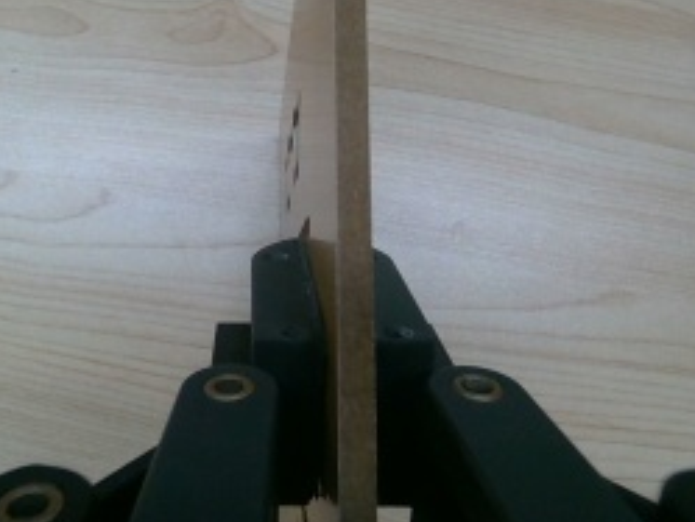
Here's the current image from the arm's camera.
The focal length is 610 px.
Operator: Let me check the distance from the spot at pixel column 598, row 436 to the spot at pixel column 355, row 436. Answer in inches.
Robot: It's about 7 in.
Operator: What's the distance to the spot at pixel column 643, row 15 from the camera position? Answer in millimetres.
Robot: Estimated at 229 mm.
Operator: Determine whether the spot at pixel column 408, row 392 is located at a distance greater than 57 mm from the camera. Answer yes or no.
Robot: Yes
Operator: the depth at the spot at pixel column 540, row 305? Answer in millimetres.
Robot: Its depth is about 211 mm.
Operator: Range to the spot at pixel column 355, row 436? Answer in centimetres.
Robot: About 7 cm.
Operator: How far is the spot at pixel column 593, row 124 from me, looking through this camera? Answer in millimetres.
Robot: Close to 221 mm.
